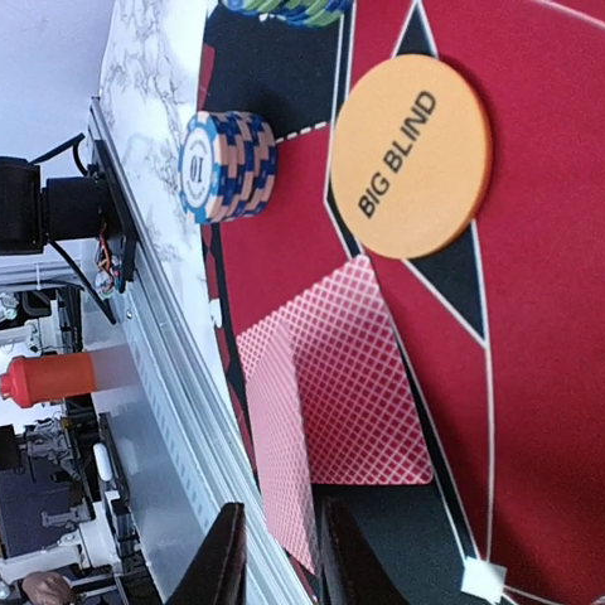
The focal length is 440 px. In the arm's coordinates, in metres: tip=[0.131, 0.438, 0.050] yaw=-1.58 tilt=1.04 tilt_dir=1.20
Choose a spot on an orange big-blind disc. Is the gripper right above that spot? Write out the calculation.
Orange big-blind disc: pixel (412, 144)
Spot straight below the gripper: (390, 474)
Gap right in the image ≈ 0.008 m
Gap up in the image ≈ 0.086 m
Image right, in the arm's axes = (cos(yaw), sin(yaw)) = (cos(-1.58), sin(-1.58)) = (-0.009, -1.000)
Image up, in the arm's axes = (-sin(yaw), cos(yaw)) = (1.000, -0.009)
Move = gap right × image right + gap up × image up = 0.008 × (-0.009, -1.000) + 0.086 × (1.000, -0.009) = (0.086, -0.009) m
Target = tip + move = (0.131, 0.438) + (0.086, -0.009) = (0.217, 0.429) m
Distance to move = √(0.086² + (-0.009)²) = 0.086 m
Lined up (within 0.02 m)? 0.086 ≥ 0.02, so no
